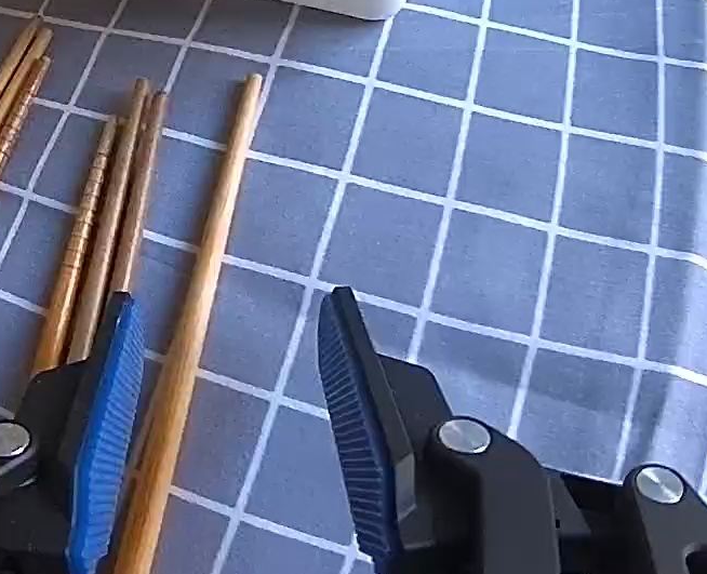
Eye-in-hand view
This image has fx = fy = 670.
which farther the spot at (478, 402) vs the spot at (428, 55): The spot at (428, 55)
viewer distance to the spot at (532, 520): 7.4 cm
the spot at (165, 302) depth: 15.2 cm
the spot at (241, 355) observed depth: 14.9 cm
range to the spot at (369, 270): 15.4 cm
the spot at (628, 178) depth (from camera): 15.8 cm
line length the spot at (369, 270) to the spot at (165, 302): 4.8 cm
